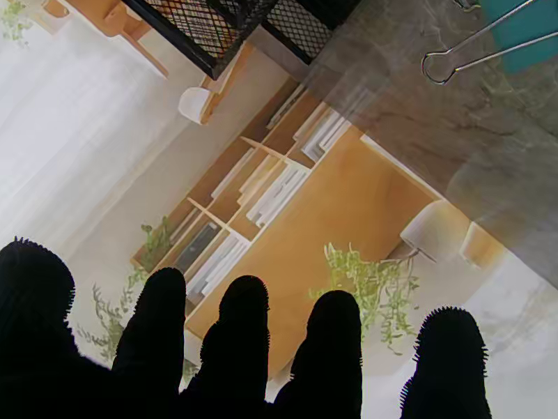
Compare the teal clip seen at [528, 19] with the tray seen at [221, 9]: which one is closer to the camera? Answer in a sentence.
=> Depth-wise, of the teal clip seen at [528, 19] and the tray seen at [221, 9], the nearer is the teal clip.
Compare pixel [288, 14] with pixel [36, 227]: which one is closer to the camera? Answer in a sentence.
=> Depth-wise, of pixel [288, 14] and pixel [36, 227], the nearer is pixel [288, 14].
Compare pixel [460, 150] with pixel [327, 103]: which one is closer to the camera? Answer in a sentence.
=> Depth-wise, of pixel [460, 150] and pixel [327, 103], the nearer is pixel [460, 150].
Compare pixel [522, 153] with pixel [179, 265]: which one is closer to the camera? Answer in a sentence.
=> Depth-wise, of pixel [522, 153] and pixel [179, 265], the nearer is pixel [522, 153].
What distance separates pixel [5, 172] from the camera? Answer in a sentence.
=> From the viewpoint of this photo, pixel [5, 172] is 18.5 inches away.
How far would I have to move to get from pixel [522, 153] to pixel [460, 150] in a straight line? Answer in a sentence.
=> The Euclidean distance from pixel [522, 153] to pixel [460, 150] measures 3.0 inches.
